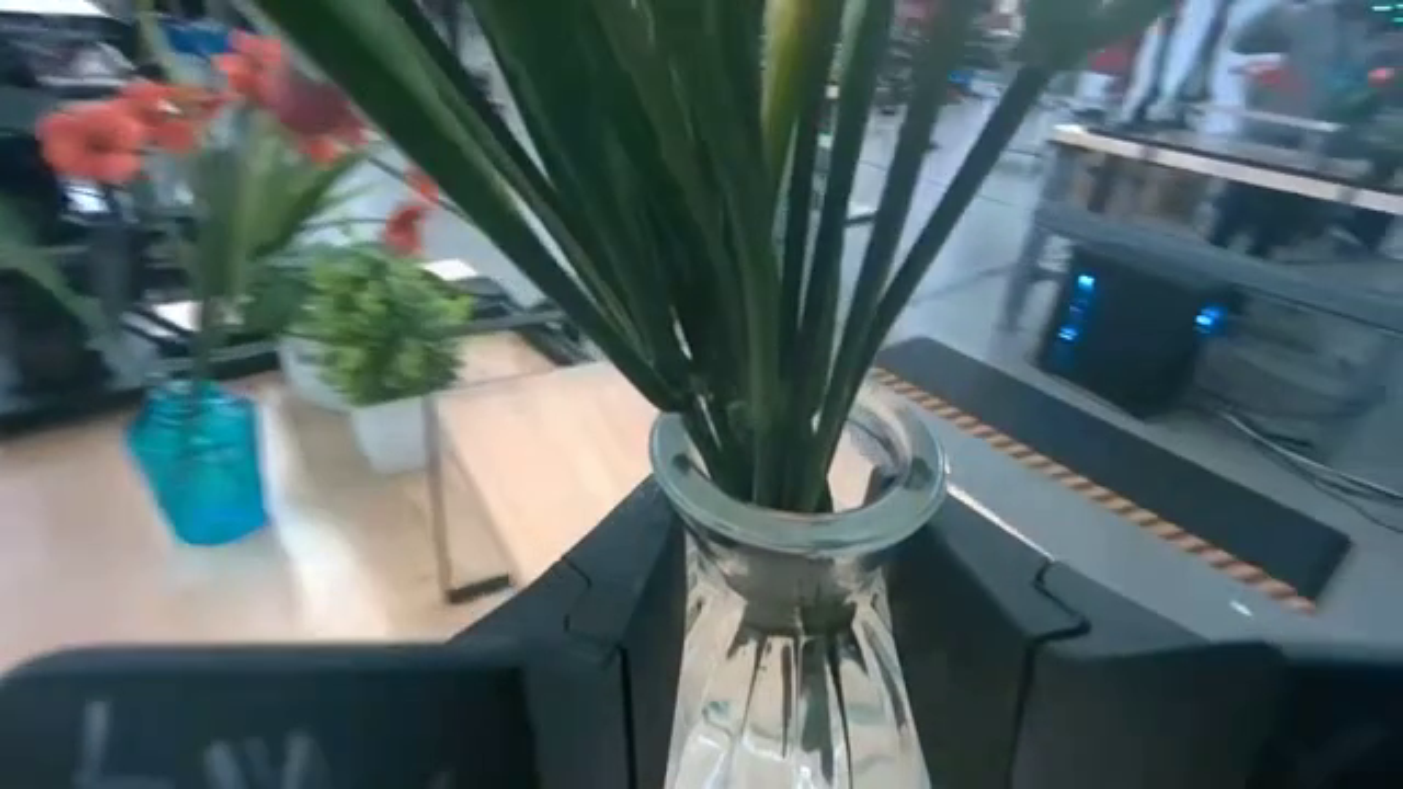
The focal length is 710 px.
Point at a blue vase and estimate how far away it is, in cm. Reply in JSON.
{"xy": [191, 435], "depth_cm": 42.2}
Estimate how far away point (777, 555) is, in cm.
8.2
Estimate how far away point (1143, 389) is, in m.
2.791
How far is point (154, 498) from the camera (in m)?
0.436
